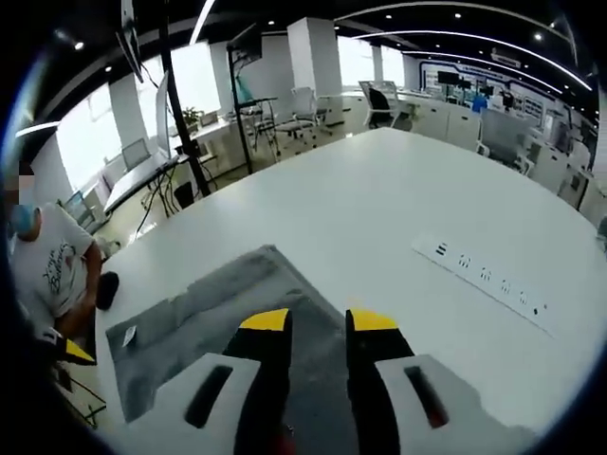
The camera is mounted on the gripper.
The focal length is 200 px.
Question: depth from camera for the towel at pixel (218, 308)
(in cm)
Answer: That's 22.5 centimeters.

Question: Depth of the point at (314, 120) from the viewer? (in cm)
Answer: Its depth is about 277.4 centimeters.

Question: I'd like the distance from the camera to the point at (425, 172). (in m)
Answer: Around 0.448 meters.

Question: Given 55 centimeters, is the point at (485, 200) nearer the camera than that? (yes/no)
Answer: yes

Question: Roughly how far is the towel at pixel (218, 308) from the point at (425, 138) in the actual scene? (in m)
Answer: approx 0.848 meters

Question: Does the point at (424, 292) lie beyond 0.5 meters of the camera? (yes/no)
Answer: no

